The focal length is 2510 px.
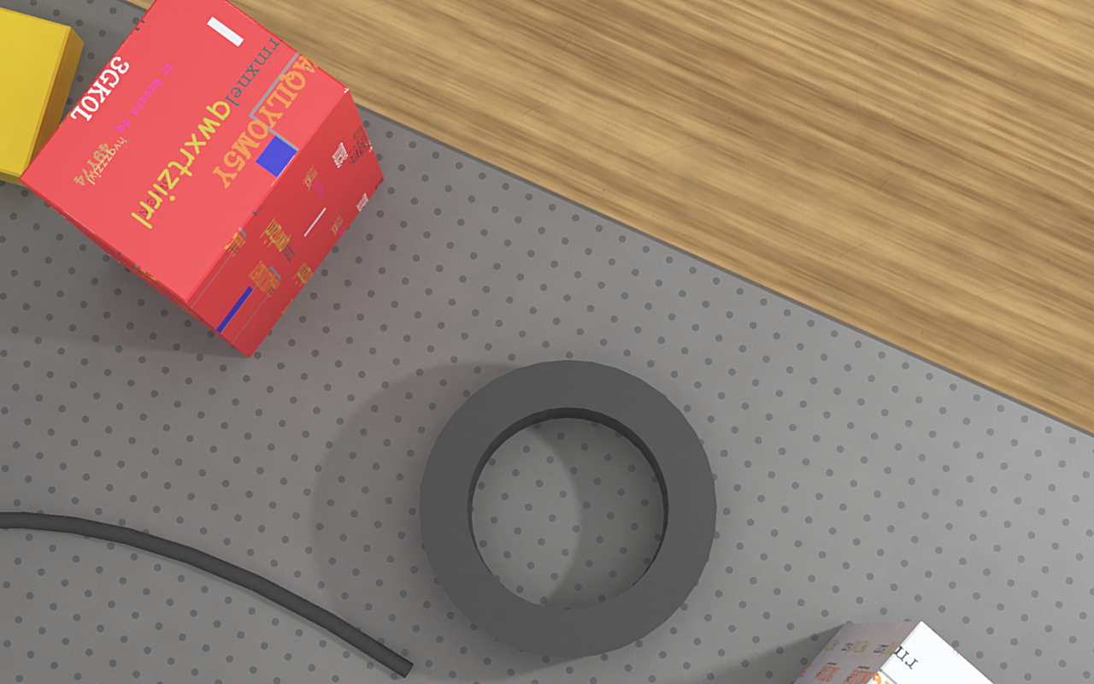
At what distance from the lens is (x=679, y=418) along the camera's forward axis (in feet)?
3.109

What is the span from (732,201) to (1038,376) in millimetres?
248

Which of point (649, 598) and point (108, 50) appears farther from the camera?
point (108, 50)

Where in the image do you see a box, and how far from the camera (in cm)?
[211, 165], 83.6 cm

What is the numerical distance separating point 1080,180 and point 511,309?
882 millimetres

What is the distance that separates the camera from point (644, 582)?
37.03 inches

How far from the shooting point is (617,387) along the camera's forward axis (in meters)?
0.949

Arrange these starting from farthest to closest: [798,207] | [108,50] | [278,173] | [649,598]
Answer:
[798,207]
[108,50]
[649,598]
[278,173]

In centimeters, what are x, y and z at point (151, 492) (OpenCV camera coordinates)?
(-15.6, 6.0, 99.4)

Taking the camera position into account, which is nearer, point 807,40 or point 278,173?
point 278,173

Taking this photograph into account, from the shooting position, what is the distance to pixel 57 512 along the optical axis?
0.993 metres

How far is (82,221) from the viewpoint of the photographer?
0.834 meters

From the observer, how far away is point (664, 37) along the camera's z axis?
1.799 metres

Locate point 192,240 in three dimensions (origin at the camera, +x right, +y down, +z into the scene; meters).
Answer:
(-0.117, -0.034, 0.833)

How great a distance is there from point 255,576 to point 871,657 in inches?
10.88

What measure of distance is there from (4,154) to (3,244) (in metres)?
0.044

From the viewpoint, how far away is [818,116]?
1791mm

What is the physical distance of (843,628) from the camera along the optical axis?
976mm
